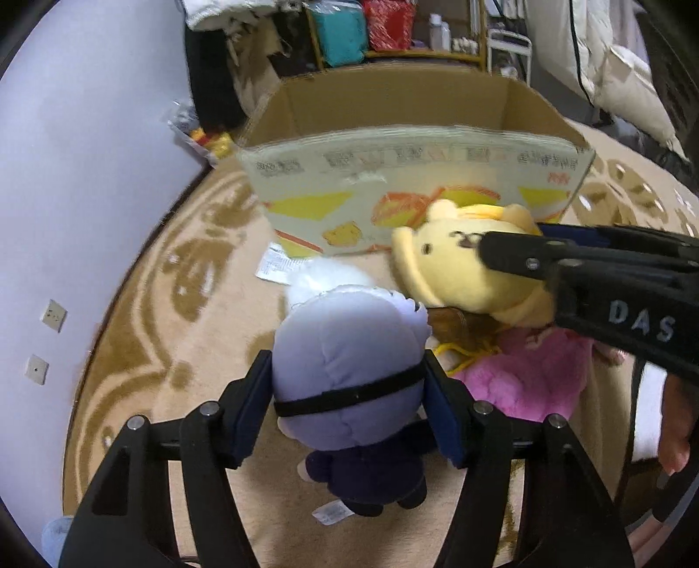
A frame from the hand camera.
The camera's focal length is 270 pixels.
viewer distance to the lavender-headed plush doll	9 centimeters
the spot at pixel (511,355) / the spot at pixel (395,500) distance	10 centimeters
